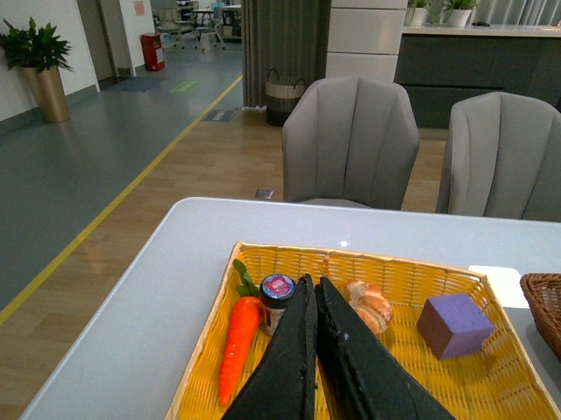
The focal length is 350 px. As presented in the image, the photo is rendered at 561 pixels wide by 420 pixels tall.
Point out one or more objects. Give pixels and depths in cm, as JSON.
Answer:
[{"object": "yellow basket", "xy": [351, 255], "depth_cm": 54.0}]

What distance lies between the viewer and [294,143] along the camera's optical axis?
1062mm

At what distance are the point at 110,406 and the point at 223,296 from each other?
184 mm

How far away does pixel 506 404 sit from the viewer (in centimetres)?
39.8

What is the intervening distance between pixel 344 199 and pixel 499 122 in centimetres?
49.0

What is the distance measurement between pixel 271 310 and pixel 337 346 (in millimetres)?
387

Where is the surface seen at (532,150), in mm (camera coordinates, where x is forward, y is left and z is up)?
(957, -698, 177)

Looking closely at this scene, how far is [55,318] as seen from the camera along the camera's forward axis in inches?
56.79

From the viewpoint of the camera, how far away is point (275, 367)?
65 mm

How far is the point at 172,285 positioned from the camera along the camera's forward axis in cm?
59.0

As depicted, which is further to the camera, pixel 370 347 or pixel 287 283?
pixel 287 283

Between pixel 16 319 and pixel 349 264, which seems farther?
pixel 16 319

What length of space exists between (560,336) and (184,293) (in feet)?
1.714

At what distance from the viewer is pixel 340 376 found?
7.0cm

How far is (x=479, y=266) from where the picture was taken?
25.08 inches

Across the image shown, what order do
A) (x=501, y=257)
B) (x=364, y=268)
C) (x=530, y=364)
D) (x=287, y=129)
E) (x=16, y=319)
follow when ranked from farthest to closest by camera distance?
(x=16, y=319) > (x=287, y=129) > (x=501, y=257) > (x=364, y=268) > (x=530, y=364)

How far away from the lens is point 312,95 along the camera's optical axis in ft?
3.368

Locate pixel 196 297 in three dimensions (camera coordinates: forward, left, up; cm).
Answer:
(56.6, 13.5, -13.5)
